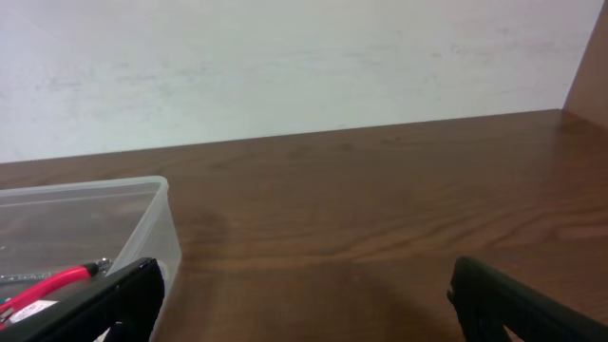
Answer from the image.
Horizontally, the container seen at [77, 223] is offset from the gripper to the left.
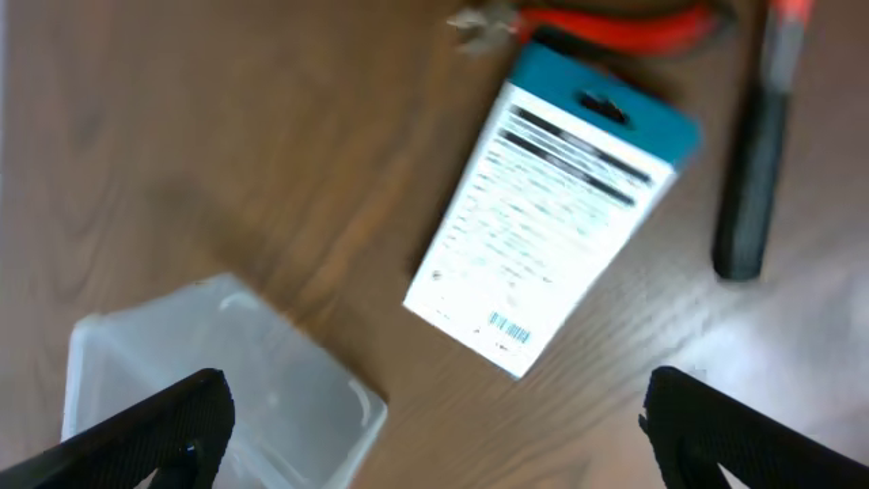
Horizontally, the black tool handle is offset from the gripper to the right.
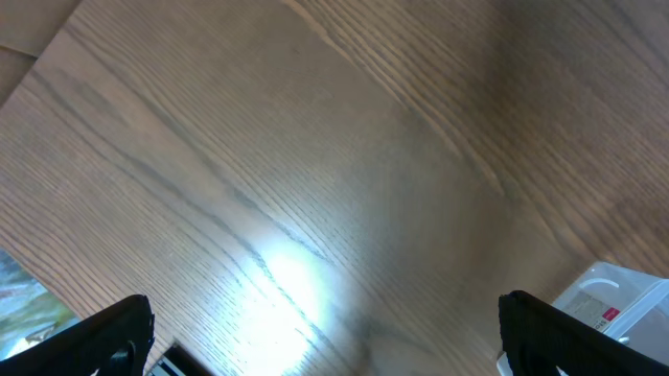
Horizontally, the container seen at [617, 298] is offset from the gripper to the right.
